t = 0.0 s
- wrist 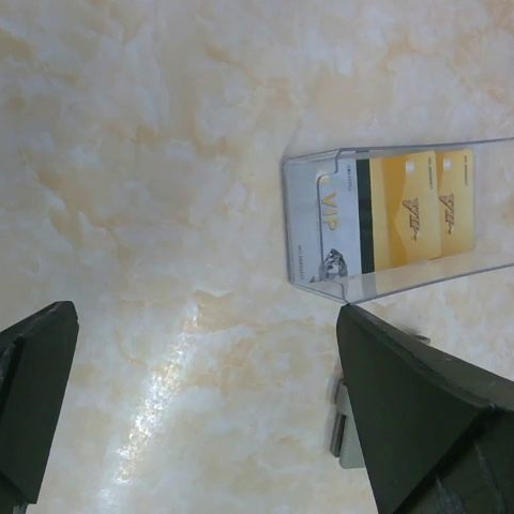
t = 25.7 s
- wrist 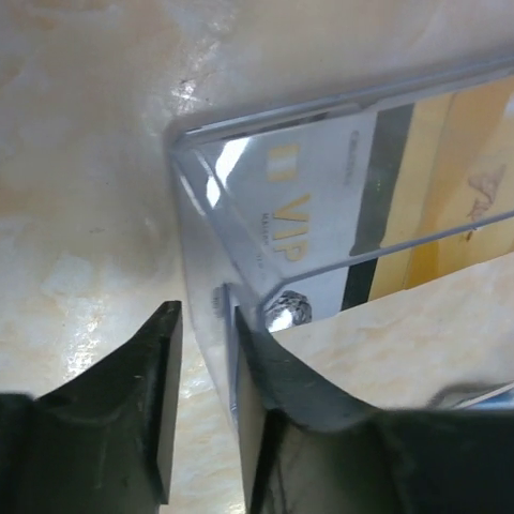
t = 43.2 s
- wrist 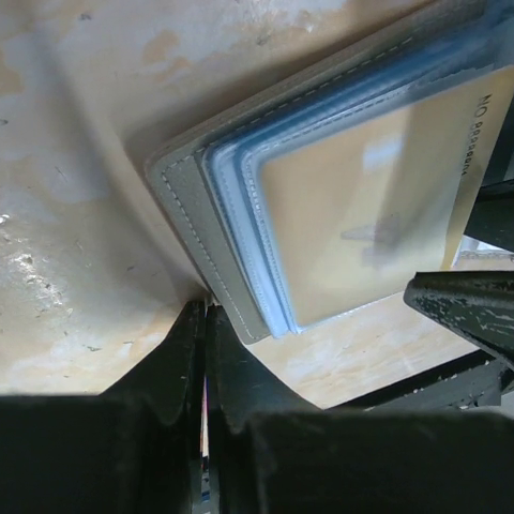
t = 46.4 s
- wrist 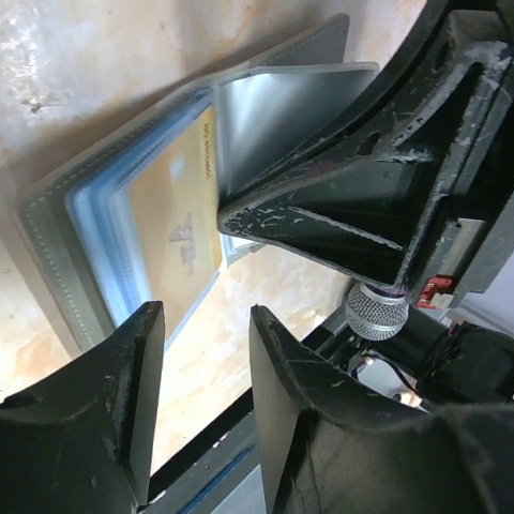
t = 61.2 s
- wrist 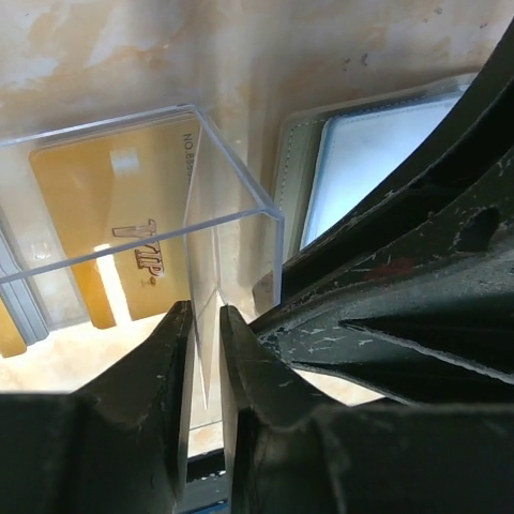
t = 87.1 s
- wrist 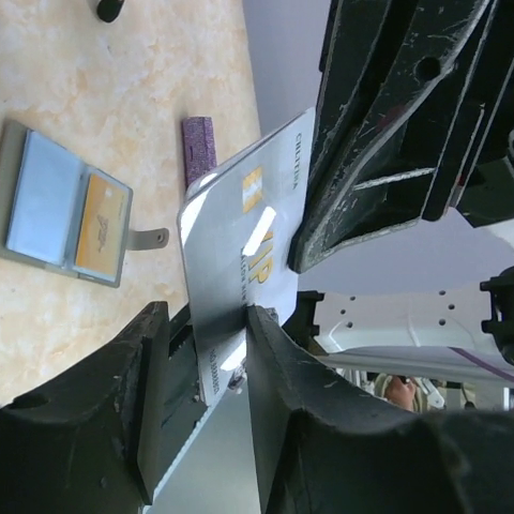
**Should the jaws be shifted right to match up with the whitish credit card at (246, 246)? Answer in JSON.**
{"estimate": true}

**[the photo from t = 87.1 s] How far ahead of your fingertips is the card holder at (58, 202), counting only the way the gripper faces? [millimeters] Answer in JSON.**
{"estimate_mm": 198}

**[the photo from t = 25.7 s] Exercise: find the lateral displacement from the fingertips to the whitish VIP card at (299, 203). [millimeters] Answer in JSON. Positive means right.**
{"right_mm": 32}

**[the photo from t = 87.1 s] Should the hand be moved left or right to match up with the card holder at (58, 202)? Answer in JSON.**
{"estimate": "left"}

